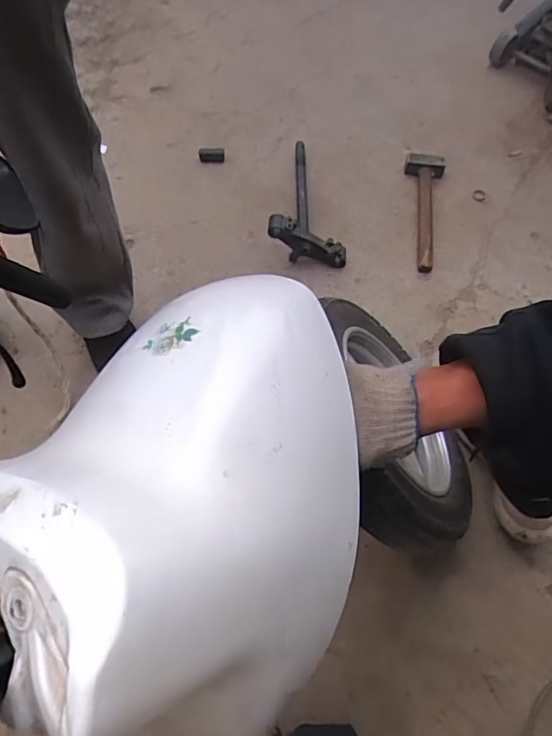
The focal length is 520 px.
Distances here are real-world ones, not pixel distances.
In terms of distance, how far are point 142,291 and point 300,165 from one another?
20.53 inches

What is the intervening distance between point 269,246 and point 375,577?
2.404 ft

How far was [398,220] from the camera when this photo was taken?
1.223 metres

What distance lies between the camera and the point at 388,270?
1.130 m

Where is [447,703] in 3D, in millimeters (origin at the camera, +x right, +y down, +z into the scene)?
(243, 476, 738)

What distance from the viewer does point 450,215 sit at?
123.4 centimetres

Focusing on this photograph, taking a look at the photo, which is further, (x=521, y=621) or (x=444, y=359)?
(x=521, y=621)

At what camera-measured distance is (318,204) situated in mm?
1228

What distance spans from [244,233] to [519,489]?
31.65 inches

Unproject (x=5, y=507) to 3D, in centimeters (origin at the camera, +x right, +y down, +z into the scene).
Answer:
(-13.6, 7.0, 26.1)

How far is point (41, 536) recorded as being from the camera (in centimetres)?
23.8

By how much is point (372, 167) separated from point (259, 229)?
0.390m

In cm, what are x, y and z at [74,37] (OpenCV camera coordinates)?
(-84.7, -139.0, 218.7)

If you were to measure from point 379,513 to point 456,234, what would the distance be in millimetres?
815

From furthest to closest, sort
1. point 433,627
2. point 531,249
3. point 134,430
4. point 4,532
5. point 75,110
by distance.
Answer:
point 531,249 → point 433,627 → point 75,110 → point 134,430 → point 4,532

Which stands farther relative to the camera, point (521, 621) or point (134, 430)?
point (521, 621)

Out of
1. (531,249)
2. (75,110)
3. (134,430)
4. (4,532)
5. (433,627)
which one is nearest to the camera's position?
(4,532)

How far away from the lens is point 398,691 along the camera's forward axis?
2.435 feet

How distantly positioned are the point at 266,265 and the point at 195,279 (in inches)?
6.48

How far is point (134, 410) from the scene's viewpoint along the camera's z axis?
1.065 ft

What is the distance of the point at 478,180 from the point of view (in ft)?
4.251

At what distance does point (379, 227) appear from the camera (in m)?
1.199

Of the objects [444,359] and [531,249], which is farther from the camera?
[531,249]
